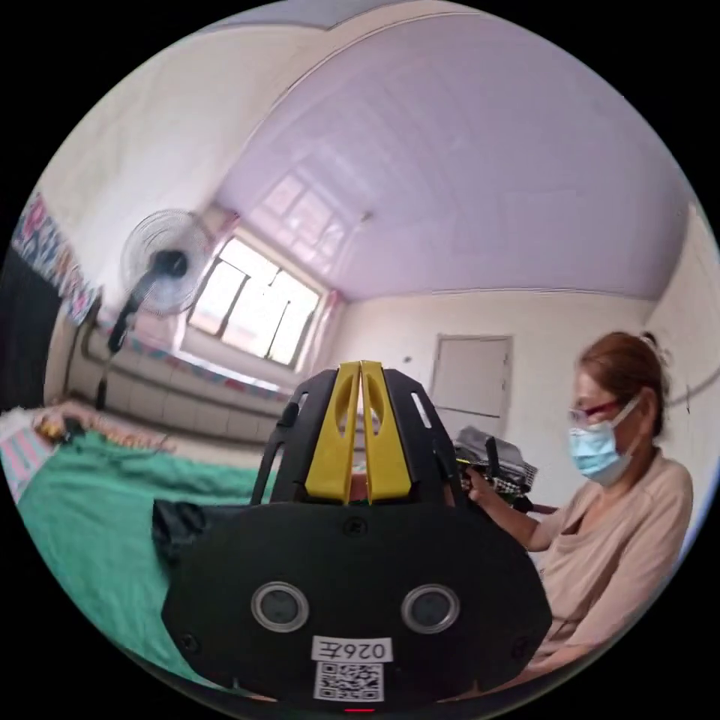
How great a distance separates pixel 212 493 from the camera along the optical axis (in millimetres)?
584
